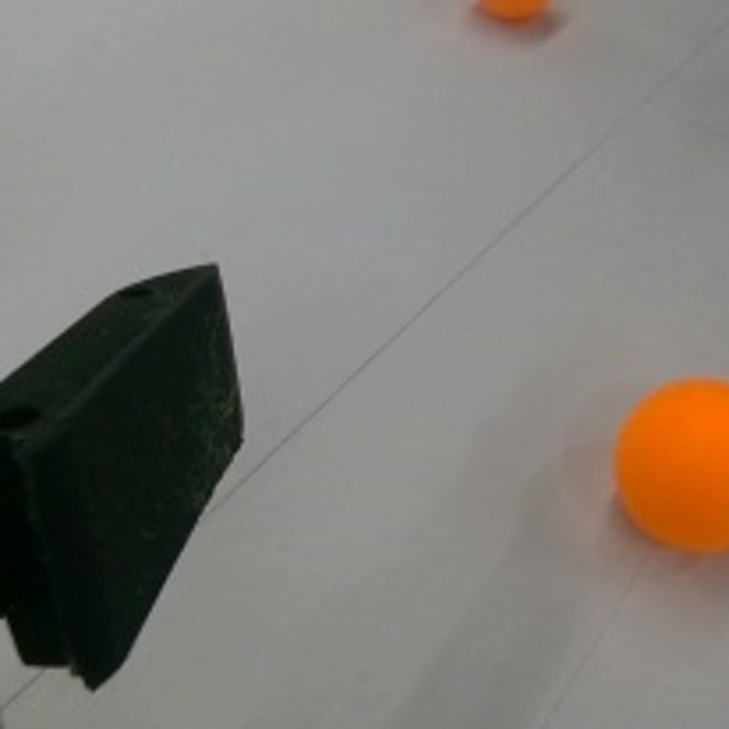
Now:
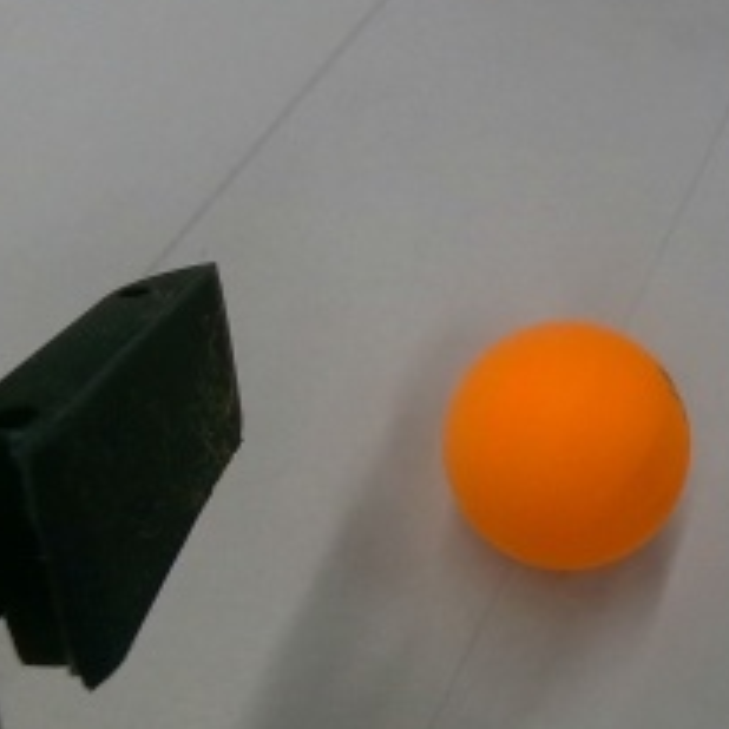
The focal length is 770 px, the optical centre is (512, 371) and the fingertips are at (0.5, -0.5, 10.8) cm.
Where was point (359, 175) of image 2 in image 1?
[544, 289]
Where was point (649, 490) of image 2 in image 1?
out of view
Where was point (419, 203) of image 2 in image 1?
[588, 309]
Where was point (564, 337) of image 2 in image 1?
[704, 388]
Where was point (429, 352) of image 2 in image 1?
[591, 409]
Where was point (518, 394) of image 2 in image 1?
[673, 418]
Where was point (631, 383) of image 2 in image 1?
out of view
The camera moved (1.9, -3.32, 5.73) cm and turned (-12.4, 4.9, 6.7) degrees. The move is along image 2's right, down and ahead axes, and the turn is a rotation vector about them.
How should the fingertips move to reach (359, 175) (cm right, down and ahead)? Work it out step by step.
Match in image 1: (544, 289)
Lens distortion: small
Without the rotation = (544, 289) rotated by (12.4, -4.9, -6.7) degrees = (458, 114)
Disparity in x = 458 - 359 = 99 px
Pixels from centre = 458 - 512 = -54 px
Depth = (focal length * move right - pixels from centre * move ahead) / disparity = (770 * 1.9 - (-54) * 5.73) / 99 = (1463 - (-309.42)) / 99 = 1772.42 / 99 = 17.9 cm
Right of the camera = (x - centre x) * depth / focal length = (359 - 512) * 17.9 / 770 = -3.6 cm
Down from the camera = (y - centre y) * depth / focal length = (175 - 371) * 17.9 / 770 = -4.6 cm
Offset = (right, down, depth) - fingertips = (-3.6, -4.6, 17.9) - (0.5, -0.5, 10.8) = (-4.1, -4.1, 7.1) cm
Between the fingers? no
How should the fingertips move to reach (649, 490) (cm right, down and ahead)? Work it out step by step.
Match in image 1: out of view, so can't triangulate
Depth by eye ~ 11.3 cm
Right of the camera = (x - centre x) * depth / focal length = (649 - 512) * 11.3 / 770 = 2.0 cm
Down from the camera = (y - centre y) * depth / focal length = (490 - 371) * 11.3 / 770 = 1.7 cm
Offset = (right, down, depth) - fingertips = (2.0, 1.7, 11.3) - (0.5, -0.5, 10.8) = (1.5, 2.2, 0.5) cm
Between the fingers? no
